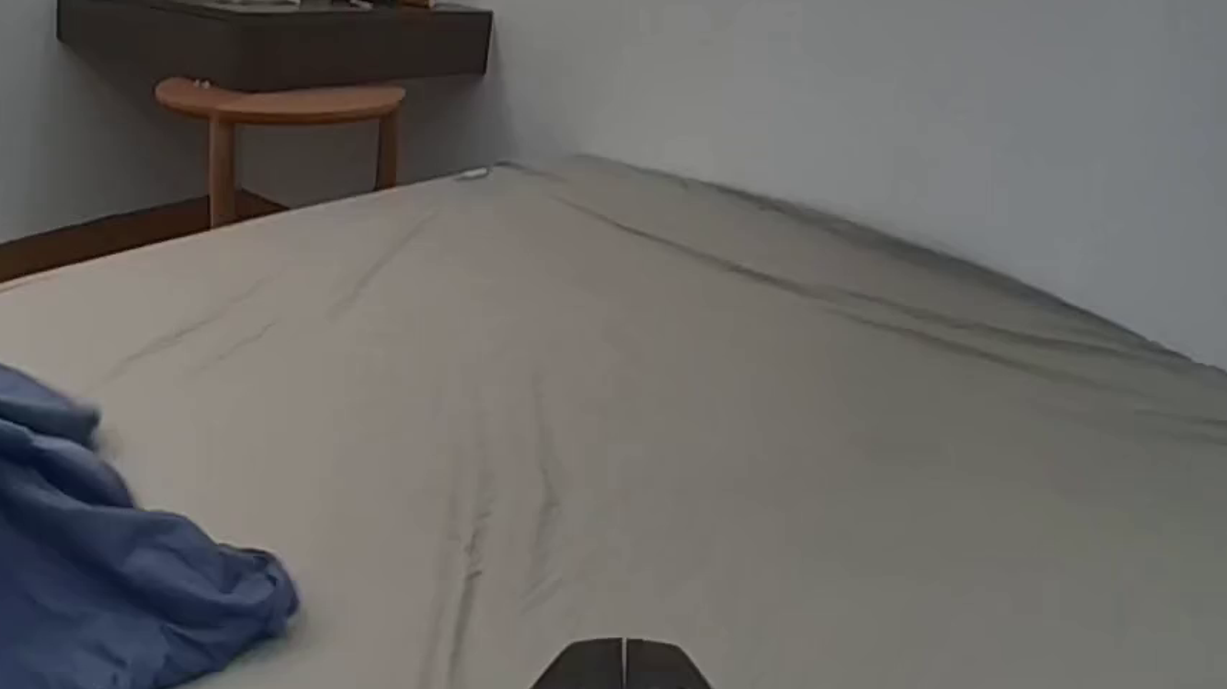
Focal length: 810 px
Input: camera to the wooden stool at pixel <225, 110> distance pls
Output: 111.9 cm
